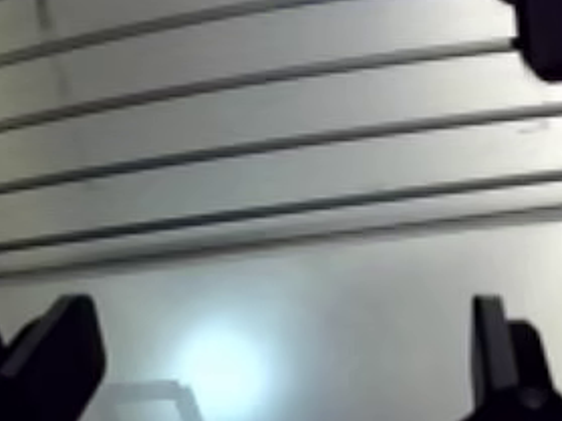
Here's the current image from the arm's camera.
**What is the Euclidean distance between the spot at pixel (x=430, y=176) and the spot at pixel (x=528, y=73) in cm? Roughly is fine. Spell it out.**
ten centimetres

**Which one is less deep in the scene, the spot at pixel (x=528, y=73) or the spot at pixel (x=41, y=236)?**
the spot at pixel (x=528, y=73)

**Is it the spot at pixel (x=254, y=43) or the spot at pixel (x=174, y=409) that's closer to the camera?**
the spot at pixel (x=254, y=43)

**camera to the spot at pixel (x=202, y=395) distance pls
Give it in cm. Roughly is fine. Spell it out.**
sixty-four centimetres

**Tell me how far it is between the spot at pixel (x=254, y=43) and the spot at pixel (x=174, y=409). Give it in cm. Roughly is fine. Spell it out.**
thirty-two centimetres

**At what distance from the camera does the spot at pixel (x=168, y=202) appear in cm? Roughly is fine. Spell it out.**
fifty-eight centimetres

**How much distance separates the camera from the spot at pixel (x=430, y=176) in cm? Roughly is fine. Spell it out.**
fifty-four centimetres

